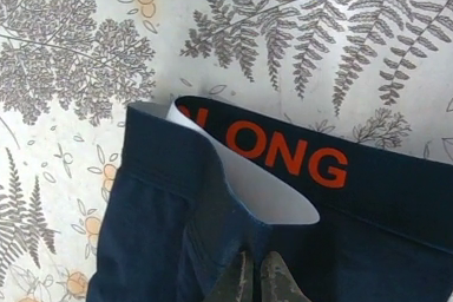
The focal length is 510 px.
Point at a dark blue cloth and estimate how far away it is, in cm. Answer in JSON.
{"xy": [379, 260], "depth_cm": 21.8}
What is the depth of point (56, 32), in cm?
27.8
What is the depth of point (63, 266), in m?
0.317
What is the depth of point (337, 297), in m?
0.227
